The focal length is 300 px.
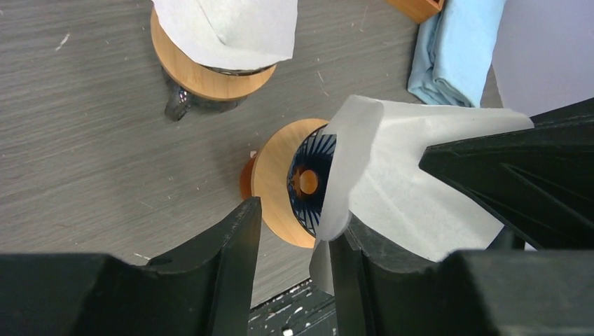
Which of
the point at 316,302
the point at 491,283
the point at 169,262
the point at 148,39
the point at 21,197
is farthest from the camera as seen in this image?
the point at 316,302

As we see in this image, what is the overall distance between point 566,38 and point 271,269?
2.088 feet

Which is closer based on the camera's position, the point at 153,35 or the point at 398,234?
the point at 398,234

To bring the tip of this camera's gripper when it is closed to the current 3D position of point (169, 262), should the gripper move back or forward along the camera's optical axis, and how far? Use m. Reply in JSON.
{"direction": "back", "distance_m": 0.079}

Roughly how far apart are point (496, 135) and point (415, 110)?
0.04 m

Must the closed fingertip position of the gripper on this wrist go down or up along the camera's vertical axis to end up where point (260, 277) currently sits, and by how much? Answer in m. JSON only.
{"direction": "down", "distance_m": 0.125}

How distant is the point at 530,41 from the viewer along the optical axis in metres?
0.57

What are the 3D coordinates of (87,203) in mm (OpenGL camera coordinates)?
(-230, -37, -330)

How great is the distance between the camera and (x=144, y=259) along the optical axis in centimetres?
35.0

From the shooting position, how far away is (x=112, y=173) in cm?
34.0

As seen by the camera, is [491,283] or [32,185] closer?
[491,283]

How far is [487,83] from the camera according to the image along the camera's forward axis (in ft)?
1.91

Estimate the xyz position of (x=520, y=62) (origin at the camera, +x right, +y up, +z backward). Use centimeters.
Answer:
(44.7, 21.4, -59.7)

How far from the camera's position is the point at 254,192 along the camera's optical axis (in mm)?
260

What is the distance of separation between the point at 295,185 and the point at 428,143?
156mm

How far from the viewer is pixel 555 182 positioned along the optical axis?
11.9 cm

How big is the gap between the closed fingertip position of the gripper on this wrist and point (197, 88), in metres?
0.18

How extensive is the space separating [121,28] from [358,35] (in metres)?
0.33

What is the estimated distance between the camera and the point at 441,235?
157 millimetres

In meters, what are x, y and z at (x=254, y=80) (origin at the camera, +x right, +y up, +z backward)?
(-0.041, 0.088, -0.295)

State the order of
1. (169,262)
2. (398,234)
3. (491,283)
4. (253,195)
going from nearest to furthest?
1. (491,283)
2. (169,262)
3. (398,234)
4. (253,195)

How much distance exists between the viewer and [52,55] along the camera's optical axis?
0.32 meters

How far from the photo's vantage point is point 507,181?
131 millimetres

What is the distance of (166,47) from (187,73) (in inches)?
1.07

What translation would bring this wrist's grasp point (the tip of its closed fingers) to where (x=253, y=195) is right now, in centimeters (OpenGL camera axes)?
(-3.4, -0.4, -11.1)

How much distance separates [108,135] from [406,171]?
1.078ft

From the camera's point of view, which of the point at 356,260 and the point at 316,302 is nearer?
the point at 356,260
